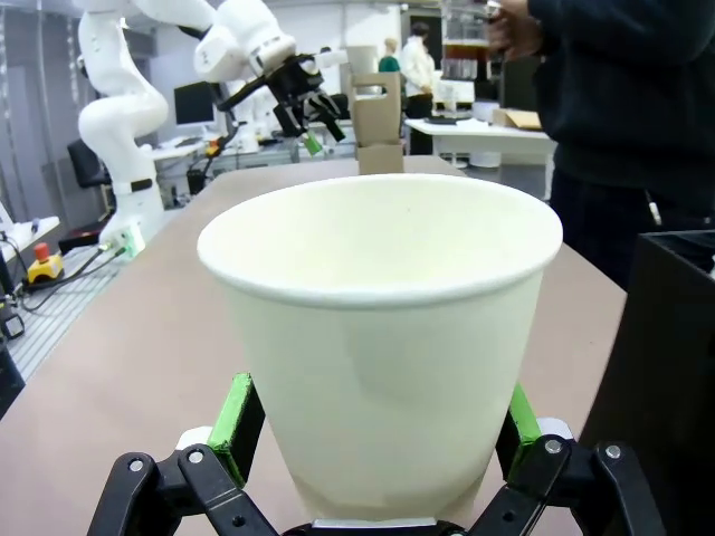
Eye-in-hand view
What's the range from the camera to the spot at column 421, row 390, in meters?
~0.072 meters

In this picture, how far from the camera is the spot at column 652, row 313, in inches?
~5.3 inches

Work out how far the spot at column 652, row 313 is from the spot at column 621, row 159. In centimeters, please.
~40.8 centimeters

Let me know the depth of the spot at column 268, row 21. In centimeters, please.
~61.4 centimeters

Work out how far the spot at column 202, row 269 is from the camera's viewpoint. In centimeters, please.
~48.3 centimeters

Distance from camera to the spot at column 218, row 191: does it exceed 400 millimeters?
yes

